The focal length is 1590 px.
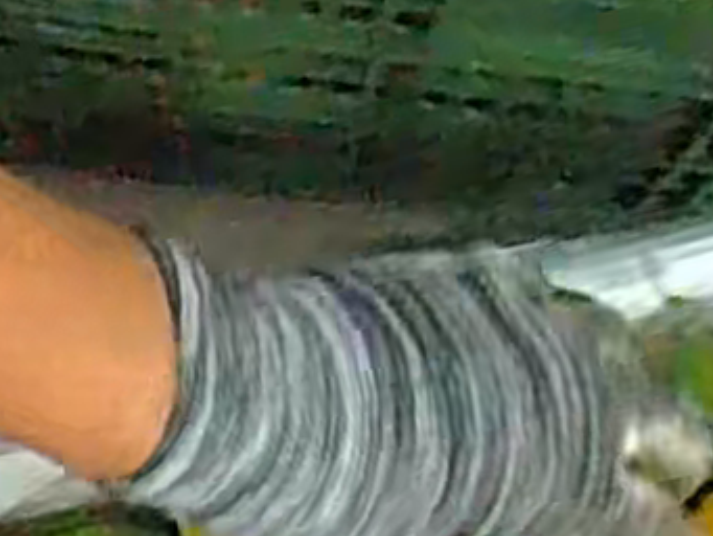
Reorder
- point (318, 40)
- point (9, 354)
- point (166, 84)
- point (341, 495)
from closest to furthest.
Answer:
point (9, 354)
point (341, 495)
point (318, 40)
point (166, 84)

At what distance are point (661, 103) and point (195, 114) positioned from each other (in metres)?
0.176

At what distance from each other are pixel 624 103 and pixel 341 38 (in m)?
0.104

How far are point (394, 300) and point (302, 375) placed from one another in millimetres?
37

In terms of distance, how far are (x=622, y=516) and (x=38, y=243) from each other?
0.156 meters

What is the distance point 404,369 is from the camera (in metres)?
0.360

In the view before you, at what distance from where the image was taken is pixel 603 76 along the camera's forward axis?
54.3 centimetres

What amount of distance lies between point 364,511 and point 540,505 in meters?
0.046

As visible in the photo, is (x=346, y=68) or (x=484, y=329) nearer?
(x=484, y=329)

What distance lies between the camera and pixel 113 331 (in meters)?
0.325

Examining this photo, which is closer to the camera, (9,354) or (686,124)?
(9,354)

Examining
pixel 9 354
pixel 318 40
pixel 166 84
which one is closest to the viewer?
pixel 9 354

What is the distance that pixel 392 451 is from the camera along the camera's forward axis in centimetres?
35.4

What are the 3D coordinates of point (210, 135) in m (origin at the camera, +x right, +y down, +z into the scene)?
(-0.057, -0.052, 0.620)

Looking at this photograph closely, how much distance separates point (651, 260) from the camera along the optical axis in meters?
0.510

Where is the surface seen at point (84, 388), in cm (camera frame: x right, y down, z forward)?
(-5.5, 2.4, 31.8)

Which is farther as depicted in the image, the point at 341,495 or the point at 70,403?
the point at 341,495

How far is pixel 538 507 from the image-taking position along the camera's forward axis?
37.5 centimetres

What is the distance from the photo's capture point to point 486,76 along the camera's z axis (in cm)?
55.5

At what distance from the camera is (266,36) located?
1.785 feet

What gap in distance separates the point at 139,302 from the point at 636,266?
22.1cm

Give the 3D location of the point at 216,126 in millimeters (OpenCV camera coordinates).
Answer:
(-55, -55, 618)

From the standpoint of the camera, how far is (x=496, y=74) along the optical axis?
554 millimetres
